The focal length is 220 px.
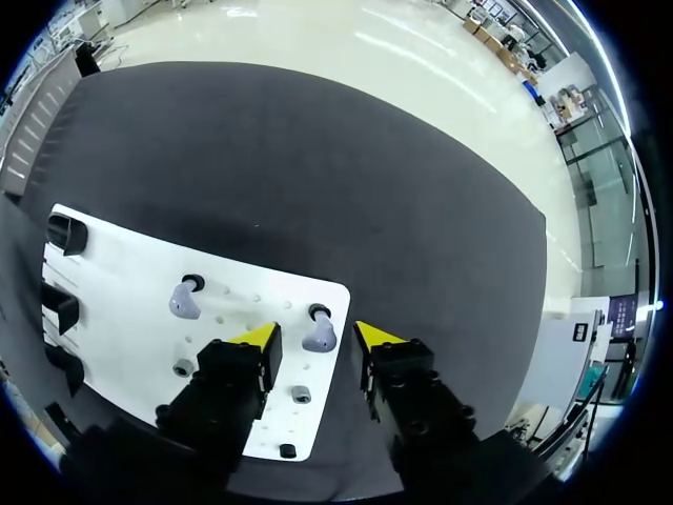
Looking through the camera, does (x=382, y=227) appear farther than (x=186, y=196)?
Yes

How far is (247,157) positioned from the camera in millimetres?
146

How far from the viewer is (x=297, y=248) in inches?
5.77

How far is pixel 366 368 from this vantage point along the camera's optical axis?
8.3cm

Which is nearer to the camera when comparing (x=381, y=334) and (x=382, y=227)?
(x=381, y=334)

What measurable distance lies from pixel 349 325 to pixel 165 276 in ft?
0.43

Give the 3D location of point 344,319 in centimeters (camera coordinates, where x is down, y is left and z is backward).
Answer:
(4.8, -1.3, -14.1)

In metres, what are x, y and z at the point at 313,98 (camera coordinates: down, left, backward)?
(-0.131, 0.009, -0.167)

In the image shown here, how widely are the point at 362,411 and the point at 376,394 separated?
0.11 metres

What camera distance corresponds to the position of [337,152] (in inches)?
6.43

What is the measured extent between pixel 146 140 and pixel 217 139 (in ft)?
0.23

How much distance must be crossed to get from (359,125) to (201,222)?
14.9 cm

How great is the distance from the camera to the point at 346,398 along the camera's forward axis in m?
0.14

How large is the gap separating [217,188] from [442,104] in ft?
0.92

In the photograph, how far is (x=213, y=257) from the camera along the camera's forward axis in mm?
127

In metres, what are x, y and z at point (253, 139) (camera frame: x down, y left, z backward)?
(-0.080, 0.053, -0.149)

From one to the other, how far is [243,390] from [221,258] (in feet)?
0.29

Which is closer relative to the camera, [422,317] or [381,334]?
[381,334]

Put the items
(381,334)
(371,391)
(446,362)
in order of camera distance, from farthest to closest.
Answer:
1. (446,362)
2. (381,334)
3. (371,391)

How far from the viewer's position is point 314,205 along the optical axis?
6.04 inches

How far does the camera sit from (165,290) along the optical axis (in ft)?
0.38

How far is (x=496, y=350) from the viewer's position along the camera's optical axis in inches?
7.36

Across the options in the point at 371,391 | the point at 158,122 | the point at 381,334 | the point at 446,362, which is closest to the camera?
the point at 371,391
